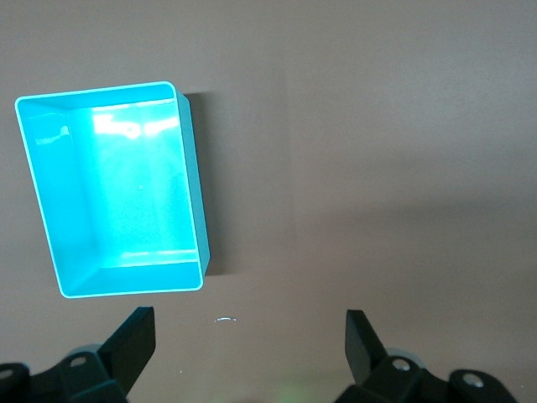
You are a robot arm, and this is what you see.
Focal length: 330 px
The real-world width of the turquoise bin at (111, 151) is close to 25.4 cm.
